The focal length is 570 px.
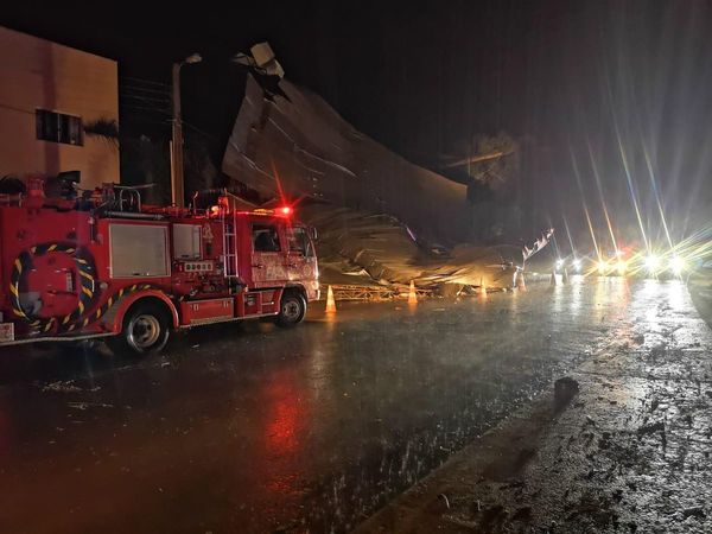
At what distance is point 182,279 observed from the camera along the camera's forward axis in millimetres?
10219

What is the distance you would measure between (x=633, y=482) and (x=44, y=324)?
7.80 metres

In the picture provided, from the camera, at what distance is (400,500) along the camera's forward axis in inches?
150

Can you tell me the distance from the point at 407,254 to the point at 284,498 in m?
16.2

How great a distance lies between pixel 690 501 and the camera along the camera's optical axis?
3.77 metres

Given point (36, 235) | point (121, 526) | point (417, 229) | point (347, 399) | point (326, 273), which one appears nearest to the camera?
point (121, 526)

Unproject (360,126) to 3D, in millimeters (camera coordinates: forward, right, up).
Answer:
(30312, 220, 7448)

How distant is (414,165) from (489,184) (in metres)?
10.2

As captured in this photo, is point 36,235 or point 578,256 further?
point 578,256

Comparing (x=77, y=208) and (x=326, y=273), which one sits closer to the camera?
(x=77, y=208)

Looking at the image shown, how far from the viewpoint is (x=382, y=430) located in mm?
5391

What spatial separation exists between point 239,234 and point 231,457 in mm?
7244

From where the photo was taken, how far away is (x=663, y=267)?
109 feet

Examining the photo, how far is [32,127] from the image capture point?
16.3 meters

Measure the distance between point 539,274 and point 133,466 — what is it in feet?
91.4

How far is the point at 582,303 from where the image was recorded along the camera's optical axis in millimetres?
16391

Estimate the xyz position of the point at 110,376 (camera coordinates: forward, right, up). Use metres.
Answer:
(7.82, -3.35, -1.50)

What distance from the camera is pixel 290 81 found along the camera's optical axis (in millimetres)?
23922

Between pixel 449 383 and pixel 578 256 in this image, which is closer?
pixel 449 383

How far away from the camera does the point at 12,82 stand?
15727 millimetres

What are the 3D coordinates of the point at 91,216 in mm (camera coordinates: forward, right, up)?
(8844, -4080, 779)

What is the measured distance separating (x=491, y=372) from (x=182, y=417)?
4.13 meters

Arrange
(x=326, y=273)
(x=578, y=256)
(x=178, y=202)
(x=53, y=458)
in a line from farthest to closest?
1. (x=578, y=256)
2. (x=326, y=273)
3. (x=178, y=202)
4. (x=53, y=458)
